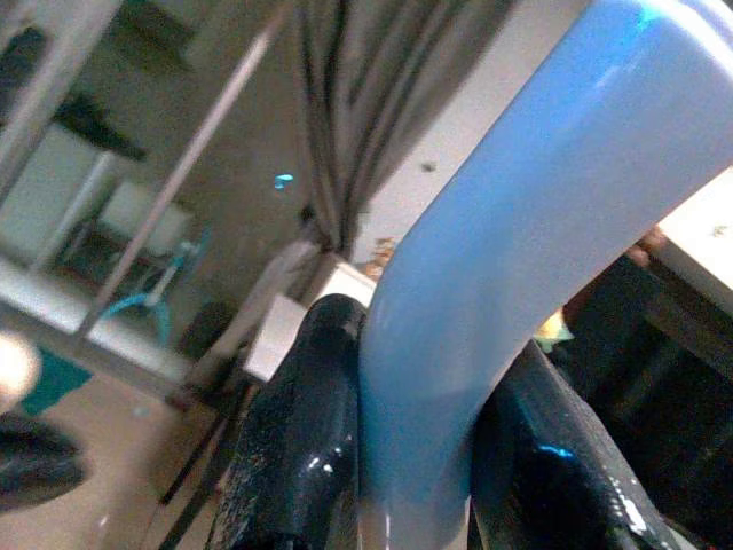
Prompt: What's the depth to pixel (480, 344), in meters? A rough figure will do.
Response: 0.06 m

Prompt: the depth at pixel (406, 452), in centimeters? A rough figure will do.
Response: 7 cm

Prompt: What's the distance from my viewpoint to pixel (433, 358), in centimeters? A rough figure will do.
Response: 6 cm

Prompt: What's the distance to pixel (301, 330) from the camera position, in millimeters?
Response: 78 mm

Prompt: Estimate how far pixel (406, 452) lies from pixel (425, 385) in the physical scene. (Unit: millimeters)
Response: 11 mm

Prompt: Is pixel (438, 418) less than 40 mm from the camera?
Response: No

